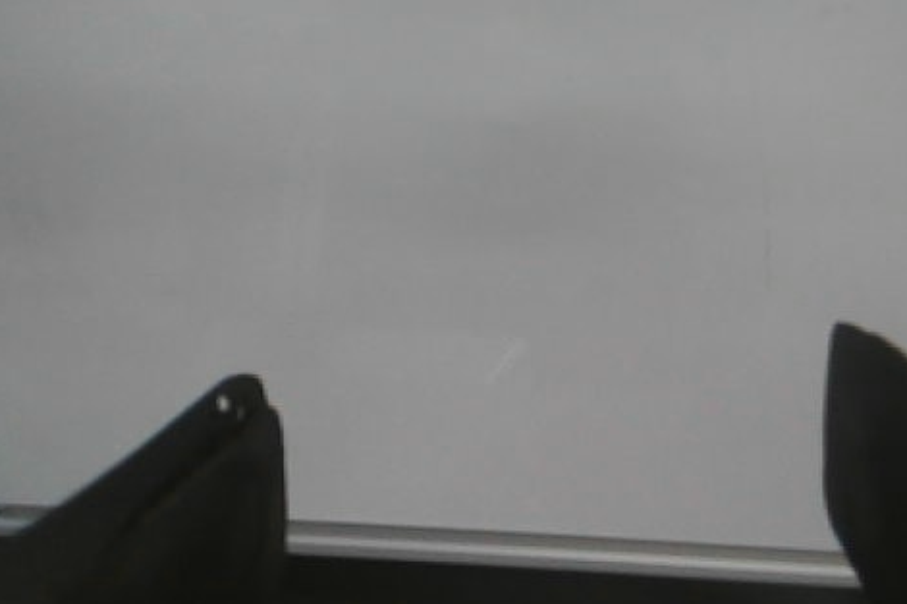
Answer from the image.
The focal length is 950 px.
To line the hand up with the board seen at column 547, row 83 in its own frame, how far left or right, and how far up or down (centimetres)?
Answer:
left: 0.2; down: 2.8
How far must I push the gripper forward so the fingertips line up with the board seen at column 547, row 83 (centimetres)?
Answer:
27.2
